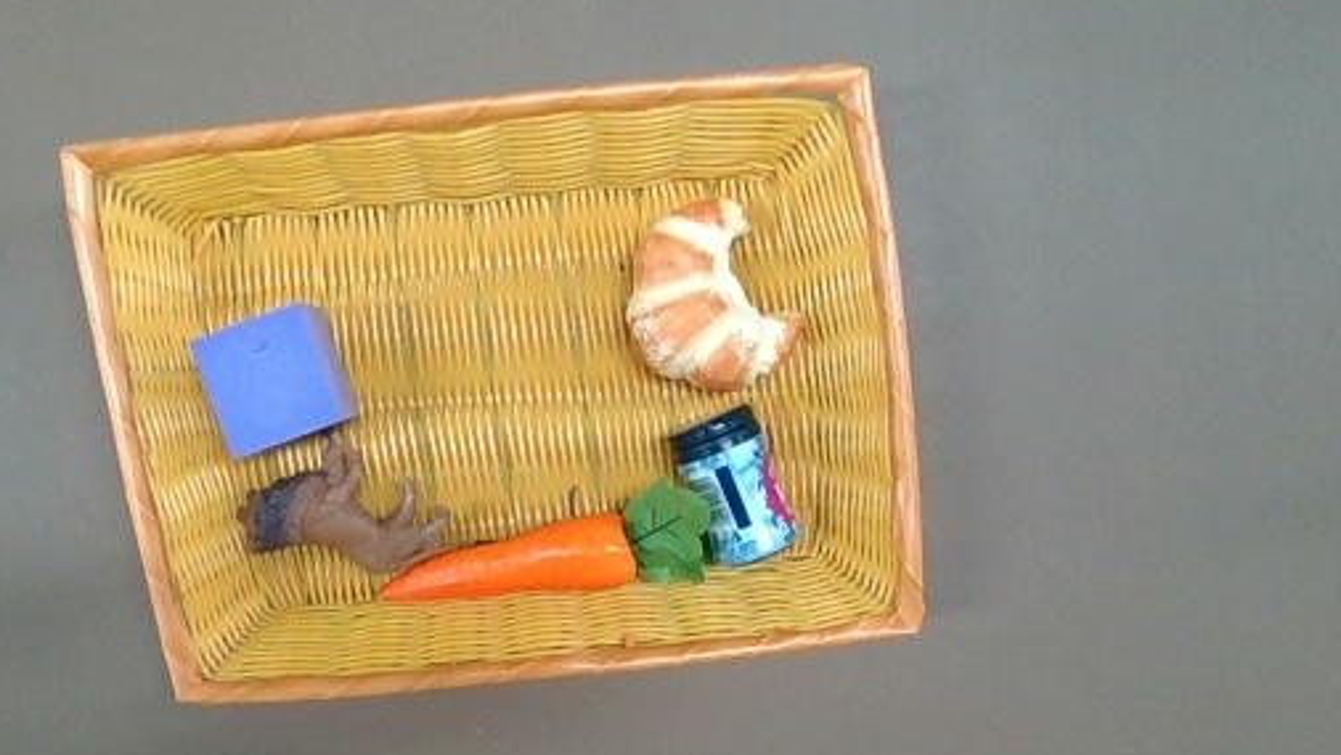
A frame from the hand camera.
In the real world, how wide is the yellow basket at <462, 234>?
That'd be about 39.7 cm.

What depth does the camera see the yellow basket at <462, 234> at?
The camera is 55.6 cm from the yellow basket at <462, 234>.

